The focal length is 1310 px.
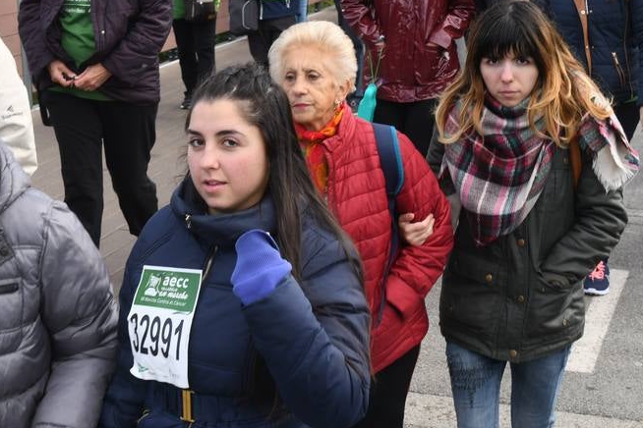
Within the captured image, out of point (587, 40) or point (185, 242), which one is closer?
point (185, 242)

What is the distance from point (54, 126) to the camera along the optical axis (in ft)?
20.3

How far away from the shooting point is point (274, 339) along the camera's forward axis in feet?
8.24

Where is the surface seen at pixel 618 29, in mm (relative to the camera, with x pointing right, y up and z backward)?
(1494, 929, -6760)

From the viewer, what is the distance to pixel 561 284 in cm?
386

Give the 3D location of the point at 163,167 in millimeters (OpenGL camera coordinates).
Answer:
(-1123, 333, -9280)

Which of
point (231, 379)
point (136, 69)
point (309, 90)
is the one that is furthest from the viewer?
point (136, 69)

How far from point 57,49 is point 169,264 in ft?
11.4

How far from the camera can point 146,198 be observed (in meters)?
6.43

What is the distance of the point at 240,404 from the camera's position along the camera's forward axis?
272cm

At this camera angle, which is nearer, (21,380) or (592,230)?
(21,380)

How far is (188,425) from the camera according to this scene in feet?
9.02

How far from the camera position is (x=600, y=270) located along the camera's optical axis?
7.22 metres

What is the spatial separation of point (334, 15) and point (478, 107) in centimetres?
1226

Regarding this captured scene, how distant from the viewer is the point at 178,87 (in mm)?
12475

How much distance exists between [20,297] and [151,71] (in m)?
3.46

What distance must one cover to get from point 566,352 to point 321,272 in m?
1.45

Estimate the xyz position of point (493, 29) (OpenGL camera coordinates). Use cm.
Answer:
(49, 53, -385)

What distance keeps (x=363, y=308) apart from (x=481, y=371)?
4.00 feet

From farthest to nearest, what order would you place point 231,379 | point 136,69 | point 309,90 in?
point 136,69 → point 309,90 → point 231,379

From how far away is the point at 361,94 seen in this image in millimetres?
10417

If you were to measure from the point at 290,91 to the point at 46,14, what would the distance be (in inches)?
107

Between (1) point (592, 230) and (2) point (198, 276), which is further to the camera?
(1) point (592, 230)
